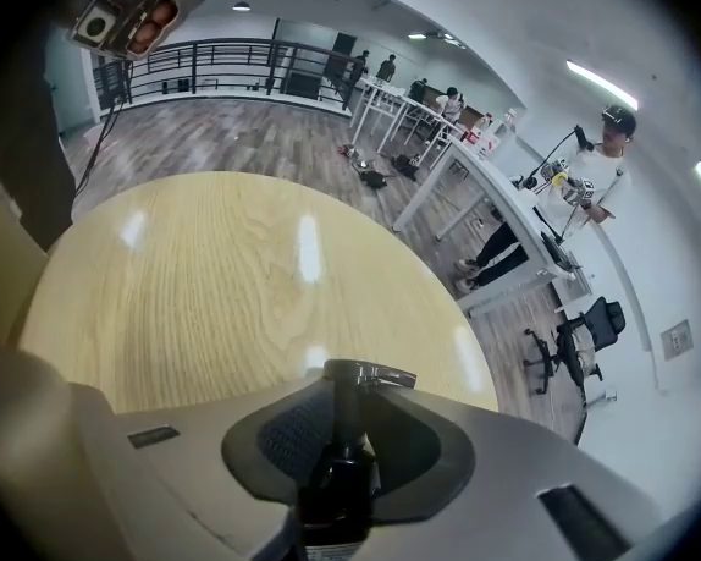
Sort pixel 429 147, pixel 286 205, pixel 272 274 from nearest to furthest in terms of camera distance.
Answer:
pixel 272 274 → pixel 286 205 → pixel 429 147

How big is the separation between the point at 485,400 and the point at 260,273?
11.95 inches

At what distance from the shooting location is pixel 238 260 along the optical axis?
0.525ft

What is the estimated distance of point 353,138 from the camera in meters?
2.14

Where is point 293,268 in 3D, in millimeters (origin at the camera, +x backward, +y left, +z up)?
(-178, 56, 12)

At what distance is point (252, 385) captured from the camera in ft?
0.41

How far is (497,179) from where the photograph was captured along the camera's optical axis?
2.394 ft

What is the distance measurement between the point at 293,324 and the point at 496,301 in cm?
146.9

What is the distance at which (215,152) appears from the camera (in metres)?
1.30

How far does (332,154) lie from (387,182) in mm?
703

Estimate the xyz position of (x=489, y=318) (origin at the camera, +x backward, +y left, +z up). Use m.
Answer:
(-1.449, -1.268, -0.345)

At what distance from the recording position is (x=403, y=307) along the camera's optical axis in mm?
200

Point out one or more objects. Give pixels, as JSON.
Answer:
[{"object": "dark bottle", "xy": [334, 496]}]

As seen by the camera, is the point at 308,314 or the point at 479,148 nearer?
the point at 308,314

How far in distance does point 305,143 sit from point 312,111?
4.799ft

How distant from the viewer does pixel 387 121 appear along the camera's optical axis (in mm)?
3143

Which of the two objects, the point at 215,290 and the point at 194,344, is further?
the point at 215,290

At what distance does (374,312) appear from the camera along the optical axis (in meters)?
0.18
